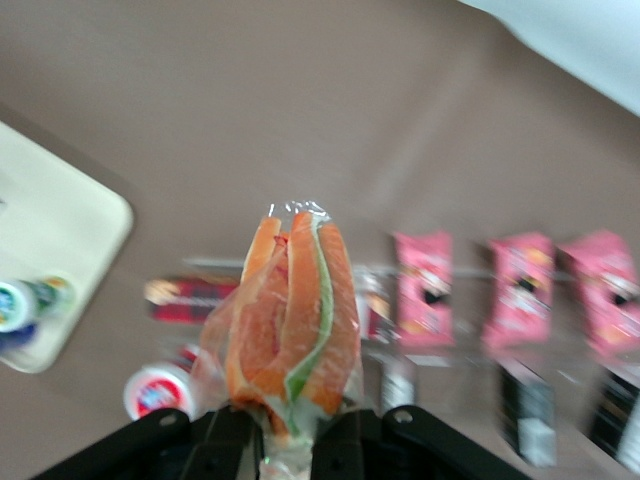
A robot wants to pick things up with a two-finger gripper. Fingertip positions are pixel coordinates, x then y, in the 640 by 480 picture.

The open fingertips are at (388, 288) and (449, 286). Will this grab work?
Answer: Yes

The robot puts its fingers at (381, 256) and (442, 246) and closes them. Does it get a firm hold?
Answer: No

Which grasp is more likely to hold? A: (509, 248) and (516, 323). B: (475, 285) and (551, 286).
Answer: B

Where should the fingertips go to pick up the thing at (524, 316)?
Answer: [[473, 284], [551, 295]]

